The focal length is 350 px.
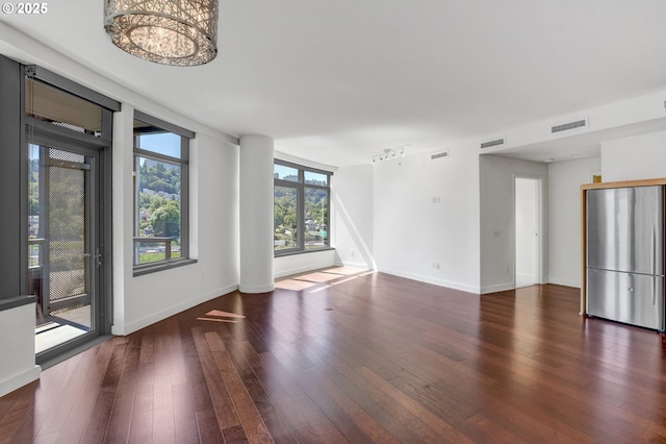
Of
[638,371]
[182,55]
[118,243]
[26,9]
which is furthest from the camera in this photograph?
[118,243]

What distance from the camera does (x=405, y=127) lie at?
5.42m

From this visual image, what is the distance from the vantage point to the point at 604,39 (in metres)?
2.79

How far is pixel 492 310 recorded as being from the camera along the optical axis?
5.11m

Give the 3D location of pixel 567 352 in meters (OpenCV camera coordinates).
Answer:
(2.35, 1.31, 3.49)

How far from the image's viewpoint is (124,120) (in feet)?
13.2

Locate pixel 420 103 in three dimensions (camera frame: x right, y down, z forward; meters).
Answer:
(1.09, -1.47, 4.32)

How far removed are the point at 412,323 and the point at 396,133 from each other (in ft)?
10.1

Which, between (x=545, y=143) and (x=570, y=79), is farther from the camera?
(x=545, y=143)

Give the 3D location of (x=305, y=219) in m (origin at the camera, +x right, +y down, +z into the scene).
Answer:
(-0.70, -0.07, 8.91)

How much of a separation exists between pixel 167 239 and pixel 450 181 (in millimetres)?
5069

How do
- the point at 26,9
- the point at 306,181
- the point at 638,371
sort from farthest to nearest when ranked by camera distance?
the point at 306,181 > the point at 638,371 > the point at 26,9

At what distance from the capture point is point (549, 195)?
7.12 m

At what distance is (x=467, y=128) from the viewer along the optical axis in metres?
5.52

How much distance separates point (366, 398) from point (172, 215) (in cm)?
395

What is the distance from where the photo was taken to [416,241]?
24.7 feet

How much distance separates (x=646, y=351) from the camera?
3.54m

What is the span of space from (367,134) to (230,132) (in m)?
2.36

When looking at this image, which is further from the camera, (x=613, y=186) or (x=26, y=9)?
(x=613, y=186)

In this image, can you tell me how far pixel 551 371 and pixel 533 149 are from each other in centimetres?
387

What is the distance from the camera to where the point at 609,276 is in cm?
458

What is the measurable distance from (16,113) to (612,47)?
5.01m

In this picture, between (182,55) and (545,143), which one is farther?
(545,143)
